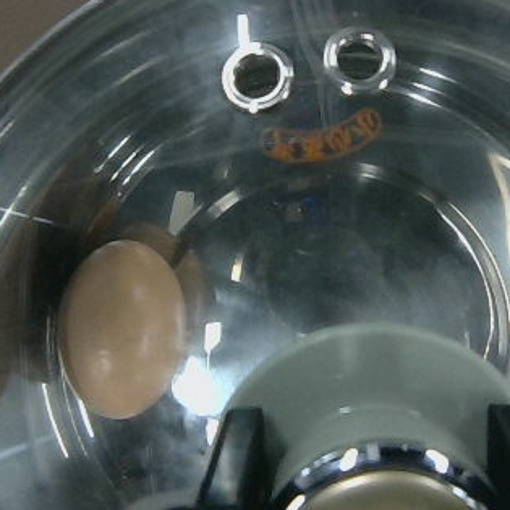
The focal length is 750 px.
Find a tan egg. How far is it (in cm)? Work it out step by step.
Pixel: (122, 314)
Edges: (121, 240), (121, 418)
Size in the image = 418 - 240 = 178 px
Real size: about 5.8 cm
Depth = focal length * real size / size in the image = 750 * 5.8 / 178 = 24.4 cm
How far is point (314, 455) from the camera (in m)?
0.131
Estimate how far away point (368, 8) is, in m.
0.202
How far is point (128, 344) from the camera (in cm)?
24.1
